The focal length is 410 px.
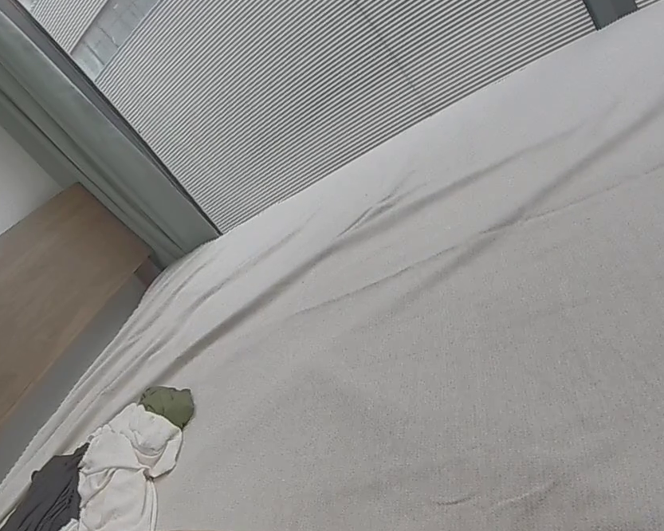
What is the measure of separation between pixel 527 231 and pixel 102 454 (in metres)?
0.582

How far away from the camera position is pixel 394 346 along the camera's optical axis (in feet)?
1.369

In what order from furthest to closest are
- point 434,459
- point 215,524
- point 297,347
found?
point 297,347, point 215,524, point 434,459

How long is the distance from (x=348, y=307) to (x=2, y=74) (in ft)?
4.589

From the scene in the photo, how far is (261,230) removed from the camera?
1.101 m

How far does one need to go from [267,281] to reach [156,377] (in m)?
0.267

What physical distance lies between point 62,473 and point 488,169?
0.797 m

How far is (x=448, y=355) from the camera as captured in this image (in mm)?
368

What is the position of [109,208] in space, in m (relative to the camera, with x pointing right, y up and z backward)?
(-0.780, 0.229, -1.344)

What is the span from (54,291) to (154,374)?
0.634 meters

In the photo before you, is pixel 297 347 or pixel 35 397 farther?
pixel 35 397

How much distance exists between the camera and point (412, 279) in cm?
49.8

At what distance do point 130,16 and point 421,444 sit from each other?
4.713 feet

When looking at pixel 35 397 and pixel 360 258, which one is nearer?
pixel 360 258

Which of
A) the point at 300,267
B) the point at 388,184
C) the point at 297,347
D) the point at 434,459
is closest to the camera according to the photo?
the point at 434,459

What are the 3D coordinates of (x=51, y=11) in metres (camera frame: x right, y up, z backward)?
(-0.900, 0.952, -1.137)

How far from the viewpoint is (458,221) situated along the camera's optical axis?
54.9 cm

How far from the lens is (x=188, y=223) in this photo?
1.374 m

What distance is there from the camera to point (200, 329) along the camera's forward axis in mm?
755

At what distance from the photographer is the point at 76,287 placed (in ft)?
3.693

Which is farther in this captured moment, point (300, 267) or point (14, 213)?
point (14, 213)

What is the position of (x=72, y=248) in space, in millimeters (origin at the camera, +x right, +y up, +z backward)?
(-830, 81, -1175)

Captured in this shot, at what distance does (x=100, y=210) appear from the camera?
133.8 cm
